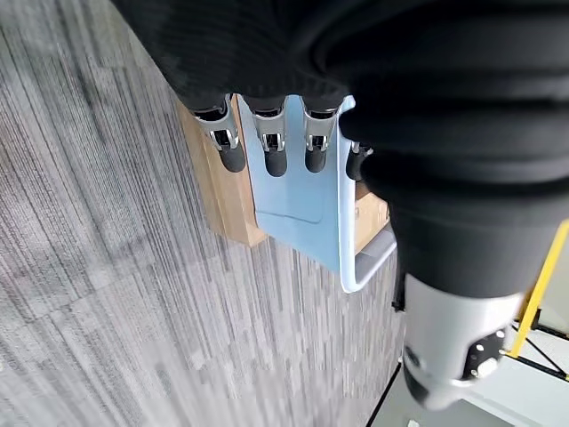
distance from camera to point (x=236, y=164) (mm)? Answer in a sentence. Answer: Point (x=236, y=164) is at a depth of 170 millimeters.
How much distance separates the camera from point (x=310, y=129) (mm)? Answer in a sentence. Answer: Looking through the camera, point (x=310, y=129) is about 150 millimeters away.
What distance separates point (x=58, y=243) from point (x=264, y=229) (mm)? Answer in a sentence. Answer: Point (x=264, y=229) lies at a distance from point (x=58, y=243) of about 381 millimeters.
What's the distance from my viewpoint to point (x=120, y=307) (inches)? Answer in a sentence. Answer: The range from the camera to point (x=120, y=307) is 24.2 inches.
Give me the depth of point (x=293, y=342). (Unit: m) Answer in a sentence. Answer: Measured from the camera, point (x=293, y=342) is 1.277 meters away.
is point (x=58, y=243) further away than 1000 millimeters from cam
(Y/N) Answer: N
